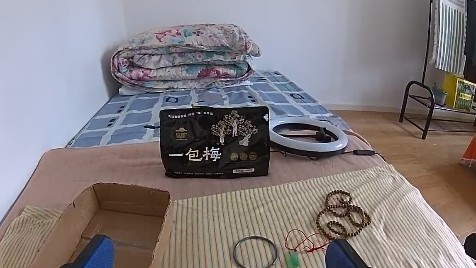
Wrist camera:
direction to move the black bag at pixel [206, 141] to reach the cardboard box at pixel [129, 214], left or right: left
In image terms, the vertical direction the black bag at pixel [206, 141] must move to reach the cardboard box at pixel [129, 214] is down.
